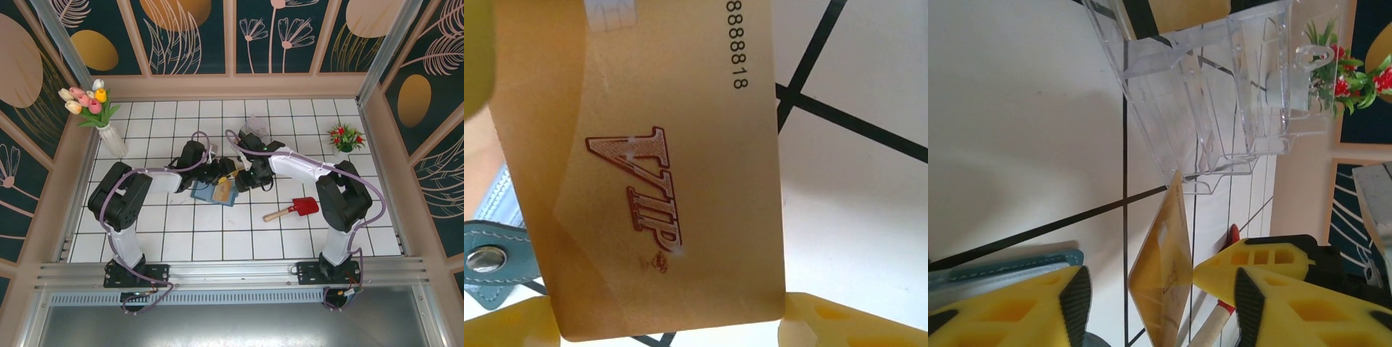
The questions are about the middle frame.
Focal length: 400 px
Before approaching the tan credit card near (x=650, y=145), the arm must first move 0.4 cm to the left and 4.2 cm up.
The z-distance from the camera to the tan credit card near (x=650, y=145) is 7.6 cm.
